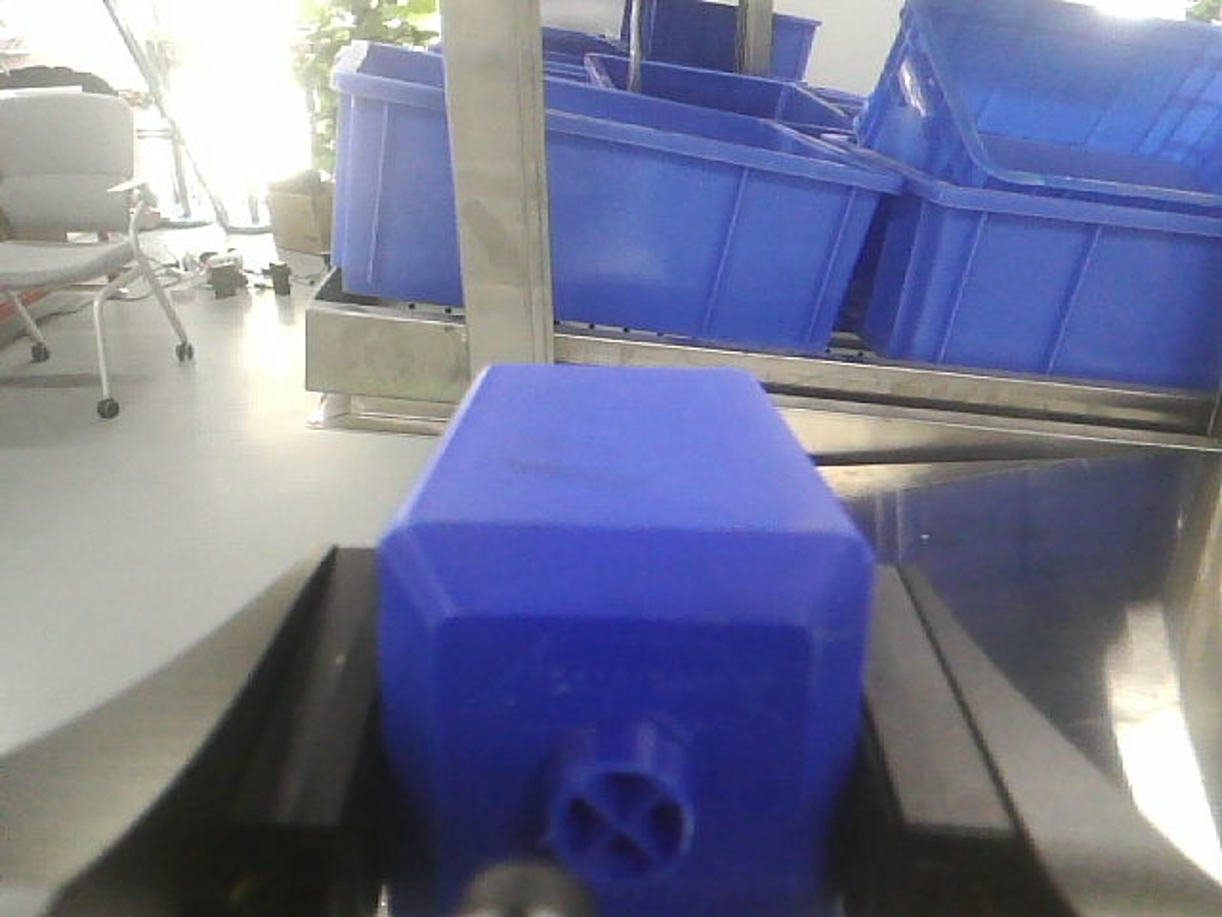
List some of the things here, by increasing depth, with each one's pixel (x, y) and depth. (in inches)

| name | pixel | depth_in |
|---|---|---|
| metal shelf rack | [386, 365] | 28.3 |
| blue plastic bin | [965, 277] | 30.8 |
| blue plastic bin | [695, 222] | 31.1 |
| blue plastic bin | [1043, 96] | 41.0 |
| blue plastic bin | [793, 106] | 49.8 |
| gray office chair | [67, 157] | 112.3 |

